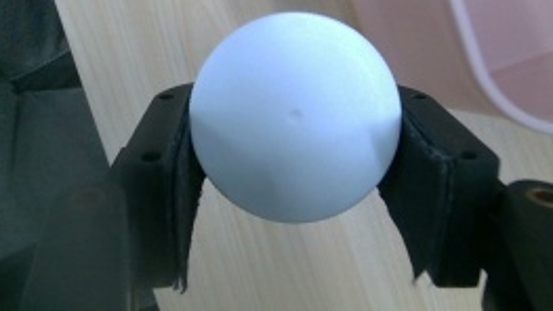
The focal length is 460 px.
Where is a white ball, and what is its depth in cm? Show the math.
Location: (295, 112)
Edge pixels: (190, 117), (400, 117)
Apparent span = 400 − 190 = 210 px
Actual span ≈ 3.9 cm
Distance from the camera = focal length × actual span ÷ apparent span = 460 × 3.9 ÷ 210 = 8.5 cm
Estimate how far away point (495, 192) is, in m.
0.071
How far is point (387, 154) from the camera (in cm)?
8.3
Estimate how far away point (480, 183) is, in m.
0.071
